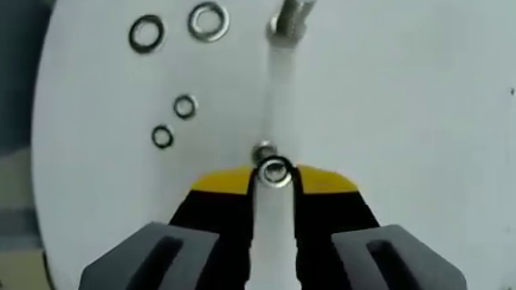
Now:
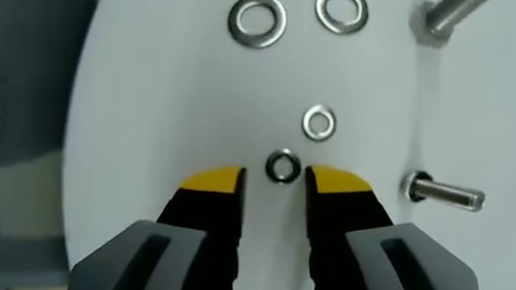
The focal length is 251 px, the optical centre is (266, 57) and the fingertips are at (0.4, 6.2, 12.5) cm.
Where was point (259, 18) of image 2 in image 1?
[150, 32]
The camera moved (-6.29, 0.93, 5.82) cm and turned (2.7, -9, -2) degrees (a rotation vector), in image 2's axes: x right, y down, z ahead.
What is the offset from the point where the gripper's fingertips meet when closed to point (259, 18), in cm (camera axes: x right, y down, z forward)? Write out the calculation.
Match in image 1: (150, 32)
Lens distortion: too large to triangulate
Depth ≈ 15.4 cm
Right of the camera = (x - centre x) · depth / focal length = (259 - 266) · 15.4 / 251 = -0.4 cm
Down from the camera = (y - centre y) · depth / focal length = (18 - 57) · 15.4 / 251 = -2.4 cm
Offset = (right, down, depth) - fingertips = (-0.4, -2.4, 15.4) - (0.4, 6.2, 12.5) = (-0.8, -8.6, 2.9) cm
Between the fingers? no
